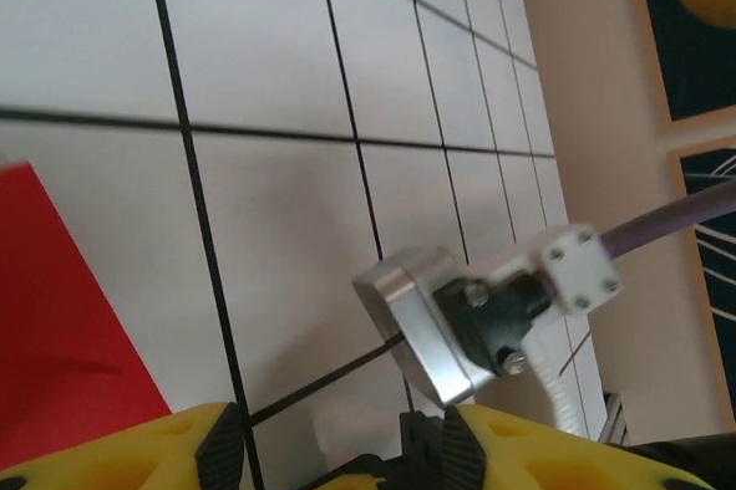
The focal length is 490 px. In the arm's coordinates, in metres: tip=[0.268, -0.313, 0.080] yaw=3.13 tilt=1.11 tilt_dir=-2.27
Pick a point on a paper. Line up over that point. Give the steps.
Paper: at (14, 330)
Spot straight below the gripper: (145, 417)
Error right in the image ≈ -0.036 m
Error up in the image ≈ 0.020 m
Image right, in the arm's axes = (cos(yaw), sin(yaw)) = (cos(3.13), sin(3.13)) = (-1.000, 0.012)
Image up, in the arm's axes = (-sin(yaw), cos(yaw)) = (-0.012, -1.000)
Move = error right · image right + error up · image up = -0.036 · (-1.000, 0.012) + 0.020 · (-0.012, -1.000) = (0.036, -0.020) m
Goal = tip + move = (0.268, -0.313) + (0.036, -0.020) = (0.304, -0.333) m
Distance to move = √(0.036² + (-0.020)²) = 0.041 m
Lined up already (within 0.02 m)? 0.041 ≥ 0.02, so no
